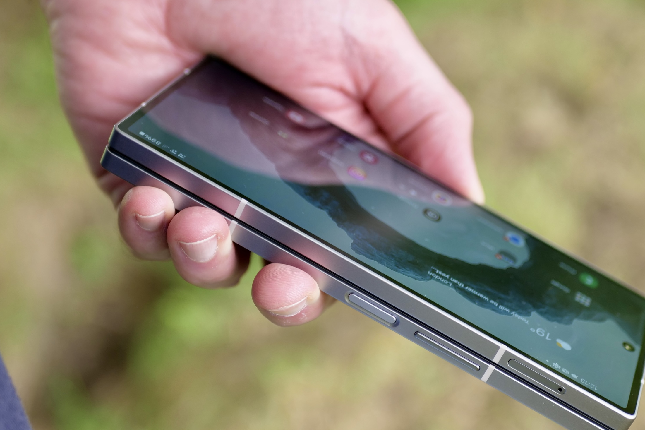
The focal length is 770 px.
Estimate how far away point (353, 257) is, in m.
0.172
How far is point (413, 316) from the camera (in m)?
0.172
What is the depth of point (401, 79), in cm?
23.7
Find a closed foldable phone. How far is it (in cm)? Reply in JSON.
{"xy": [396, 247], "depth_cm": 18.1}
